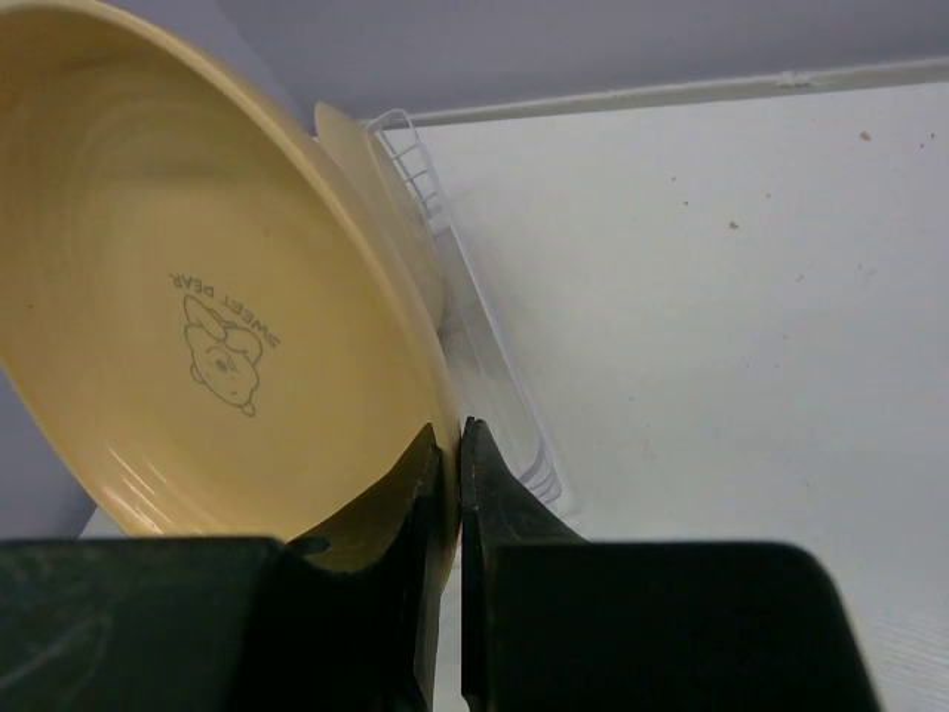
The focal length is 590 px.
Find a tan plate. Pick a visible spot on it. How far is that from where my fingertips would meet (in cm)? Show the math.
Where the fingertips would meet: pixel (456, 436), depth: about 14.9 cm
Tan plate: pixel (353, 149), depth: about 42.0 cm
Forward = object depth - fingertip depth = 42.0 - 14.9 = 27.1 cm
Right of the fingertips: about -8.4 cm
Down from the fingertips: about -17.1 cm
Distance = sqrt(forward^2 + right^2 + down^2) = sqrt(27.1^2 + (-8.4)^2 + (-17.1)^2) = 33.1 cm
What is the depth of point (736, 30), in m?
0.516
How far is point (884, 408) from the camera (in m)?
0.359
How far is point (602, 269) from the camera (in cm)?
50.3
